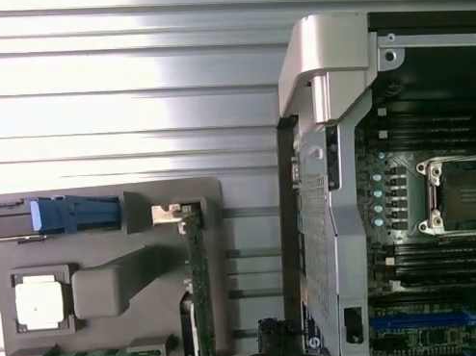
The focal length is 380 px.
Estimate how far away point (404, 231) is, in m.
0.356
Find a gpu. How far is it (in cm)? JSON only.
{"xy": [198, 288], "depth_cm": 30.0}
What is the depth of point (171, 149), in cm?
36.7
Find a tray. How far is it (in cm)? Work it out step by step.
Pixel: (50, 253)
Edge pixels: (0, 304), (225, 284)
Size in the image = √((225 − 0)² + (304 − 284)²) = 226 px
Actual size ≈ 21.5 cm
Depth = focal length × actual size ÷ size in the image = 380 × 21.5 ÷ 226 = 36.2 cm
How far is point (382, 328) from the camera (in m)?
0.358
